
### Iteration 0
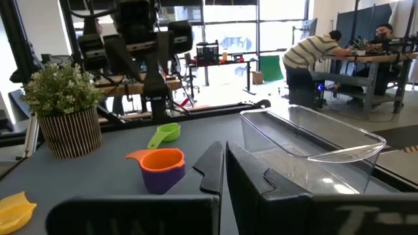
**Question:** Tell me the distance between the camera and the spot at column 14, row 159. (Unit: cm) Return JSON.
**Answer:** {"estimate_cm": 56}

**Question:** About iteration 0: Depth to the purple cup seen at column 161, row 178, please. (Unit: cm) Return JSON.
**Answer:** {"estimate_cm": 36}

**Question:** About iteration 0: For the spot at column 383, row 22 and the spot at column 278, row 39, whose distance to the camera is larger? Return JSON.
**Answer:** {"estimate": "spot at column 278, row 39"}


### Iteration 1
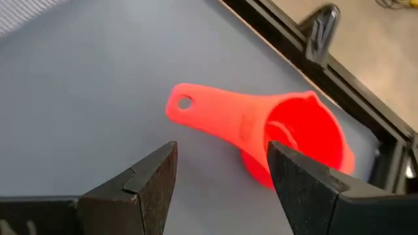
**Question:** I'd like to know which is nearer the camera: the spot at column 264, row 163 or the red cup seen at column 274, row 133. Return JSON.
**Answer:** {"estimate": "spot at column 264, row 163"}


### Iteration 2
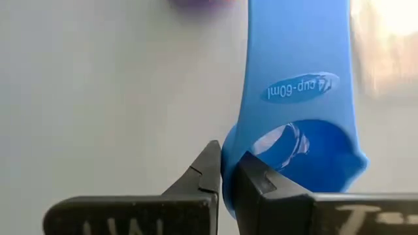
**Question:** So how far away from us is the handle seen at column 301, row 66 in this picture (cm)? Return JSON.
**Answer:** {"estimate_cm": 8}

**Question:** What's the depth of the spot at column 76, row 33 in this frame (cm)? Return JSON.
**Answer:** {"estimate_cm": 22}


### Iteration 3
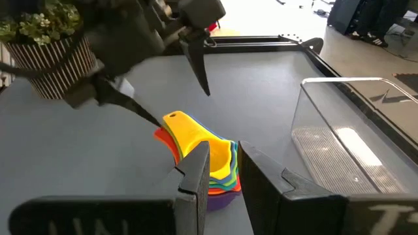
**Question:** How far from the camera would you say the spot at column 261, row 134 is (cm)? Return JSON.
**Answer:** {"estimate_cm": 37}


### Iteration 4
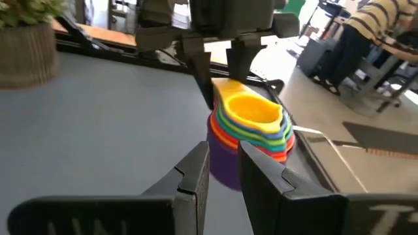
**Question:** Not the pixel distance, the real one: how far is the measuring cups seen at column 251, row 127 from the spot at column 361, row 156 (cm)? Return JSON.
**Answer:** {"estimate_cm": 228}

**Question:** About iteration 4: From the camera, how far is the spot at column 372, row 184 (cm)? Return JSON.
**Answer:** {"estimate_cm": 169}

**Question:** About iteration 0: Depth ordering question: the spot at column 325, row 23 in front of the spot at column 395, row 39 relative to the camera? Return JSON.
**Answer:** {"estimate": false}

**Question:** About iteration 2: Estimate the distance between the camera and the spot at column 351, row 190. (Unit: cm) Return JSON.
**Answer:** {"estimate_cm": 21}

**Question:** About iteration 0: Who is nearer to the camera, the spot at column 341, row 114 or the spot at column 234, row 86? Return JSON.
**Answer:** {"estimate": "spot at column 341, row 114"}

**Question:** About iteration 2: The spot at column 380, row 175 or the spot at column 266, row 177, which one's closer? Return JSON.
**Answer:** {"estimate": "spot at column 266, row 177"}

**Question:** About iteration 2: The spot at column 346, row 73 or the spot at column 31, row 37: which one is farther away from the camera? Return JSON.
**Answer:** {"estimate": "spot at column 31, row 37"}

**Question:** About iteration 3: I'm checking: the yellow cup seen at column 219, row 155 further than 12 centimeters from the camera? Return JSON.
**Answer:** {"estimate": true}

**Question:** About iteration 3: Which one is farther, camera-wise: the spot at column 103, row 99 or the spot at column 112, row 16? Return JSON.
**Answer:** {"estimate": "spot at column 103, row 99"}

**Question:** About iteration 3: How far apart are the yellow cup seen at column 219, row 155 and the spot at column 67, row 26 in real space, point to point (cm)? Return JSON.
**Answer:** {"estimate_cm": 33}

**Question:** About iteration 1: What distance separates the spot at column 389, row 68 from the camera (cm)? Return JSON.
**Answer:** {"estimate_cm": 173}

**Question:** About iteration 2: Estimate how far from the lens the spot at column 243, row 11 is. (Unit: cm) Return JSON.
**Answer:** {"estimate_cm": 24}

